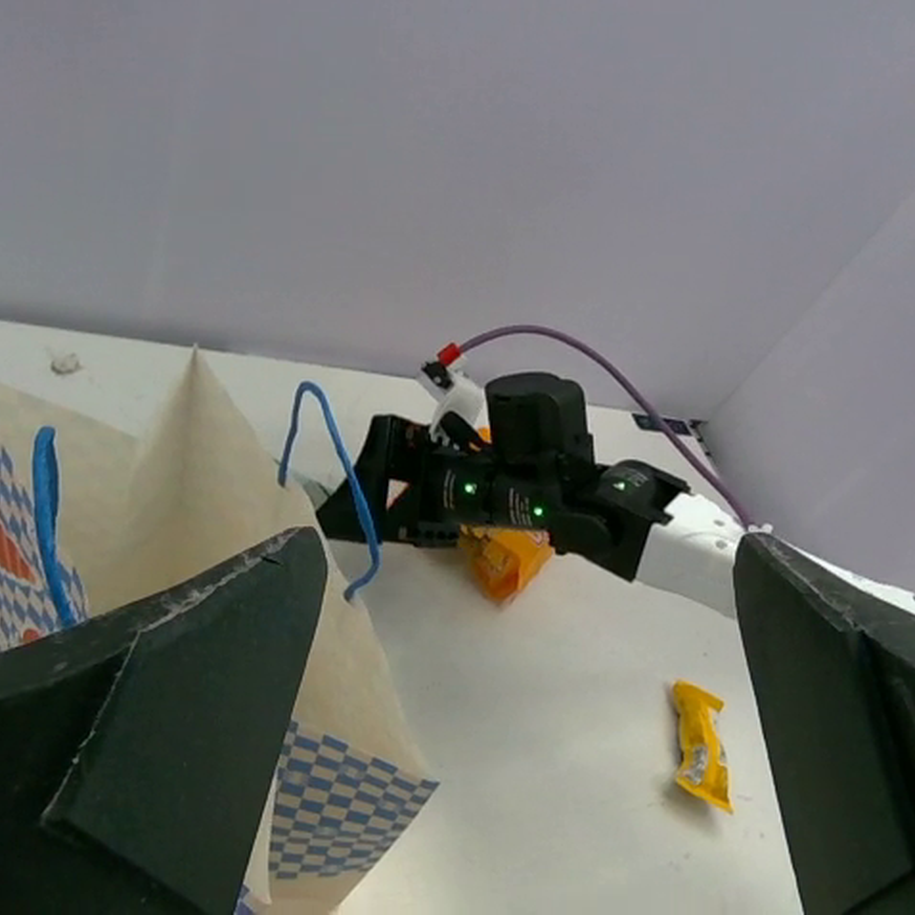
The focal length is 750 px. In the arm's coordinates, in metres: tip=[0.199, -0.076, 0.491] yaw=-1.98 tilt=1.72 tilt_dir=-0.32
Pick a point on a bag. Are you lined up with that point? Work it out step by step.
Bag: at (142, 513)
Going straight down, the gripper lands: below the picture
Offset right in the picture ≈ -0.116 m
Offset up in the picture ≈ 0.211 m
Picture right, in the arm's axes = (cos(yaw), sin(yaw)) = (cos(-1.98), sin(-1.98)) = (-0.398, -0.917)
Picture up, in the arm's axes = (-sin(yaw), cos(yaw)) = (0.917, -0.398)
Move = offset right * picture right + offset up * picture up = -0.116 * (-0.398, -0.917) + 0.211 * (0.917, -0.398) = (0.240, 0.022) m
New position = tip + move = (0.199, -0.076) + (0.240, 0.022) = (0.439, -0.054) m
Distance to move = sqrt(0.240^2 + 0.022^2) = 0.241 m
Lined up (within 0.02 m)? 0.241 >= 0.02, so no
